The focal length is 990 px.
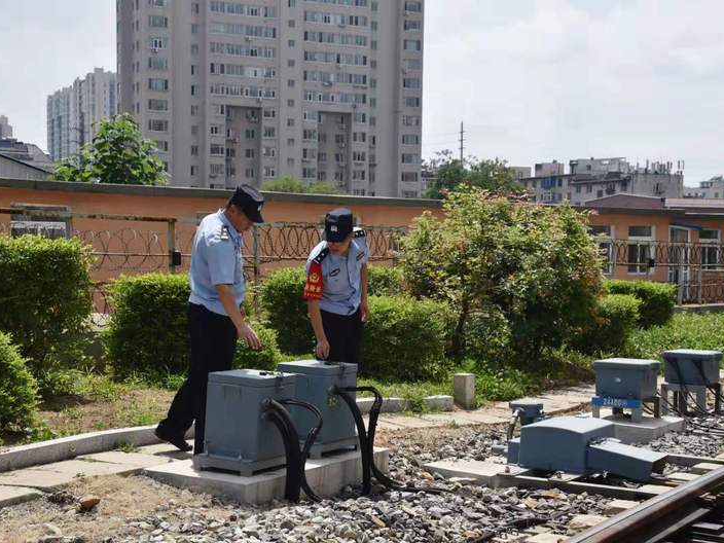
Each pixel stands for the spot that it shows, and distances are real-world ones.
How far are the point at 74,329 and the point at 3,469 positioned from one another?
10.3ft

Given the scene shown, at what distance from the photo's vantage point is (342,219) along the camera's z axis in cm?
784

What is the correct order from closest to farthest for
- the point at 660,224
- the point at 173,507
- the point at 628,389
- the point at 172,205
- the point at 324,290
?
1. the point at 173,507
2. the point at 324,290
3. the point at 628,389
4. the point at 172,205
5. the point at 660,224

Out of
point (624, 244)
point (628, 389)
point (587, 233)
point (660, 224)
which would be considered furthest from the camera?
point (660, 224)

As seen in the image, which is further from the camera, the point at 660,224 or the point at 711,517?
the point at 660,224

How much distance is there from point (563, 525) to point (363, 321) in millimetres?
2595

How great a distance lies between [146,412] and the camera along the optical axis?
341 inches

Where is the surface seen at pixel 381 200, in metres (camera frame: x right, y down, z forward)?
(0.45, -1.70, 23.48)

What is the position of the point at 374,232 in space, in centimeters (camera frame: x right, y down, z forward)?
(29, -86, 2204)

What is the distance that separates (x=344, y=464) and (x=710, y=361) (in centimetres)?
590

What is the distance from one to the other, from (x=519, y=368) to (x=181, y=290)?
5.46 m

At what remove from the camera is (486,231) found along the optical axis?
47.3 feet

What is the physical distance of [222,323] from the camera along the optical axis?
23.7ft

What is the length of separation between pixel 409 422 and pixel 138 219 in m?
4.91

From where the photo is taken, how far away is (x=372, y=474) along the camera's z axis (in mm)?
7380

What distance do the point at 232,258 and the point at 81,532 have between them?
2.22 metres

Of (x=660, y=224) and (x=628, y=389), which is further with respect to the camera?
(x=660, y=224)

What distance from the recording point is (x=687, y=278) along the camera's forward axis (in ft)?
103

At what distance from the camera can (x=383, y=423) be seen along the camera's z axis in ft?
32.2

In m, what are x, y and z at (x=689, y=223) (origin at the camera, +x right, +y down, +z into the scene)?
(11.61, -1.69, 35.13)

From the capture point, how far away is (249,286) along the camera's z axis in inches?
514

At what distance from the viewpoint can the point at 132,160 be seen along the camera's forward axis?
29.5 metres

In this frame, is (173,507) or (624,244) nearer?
(173,507)
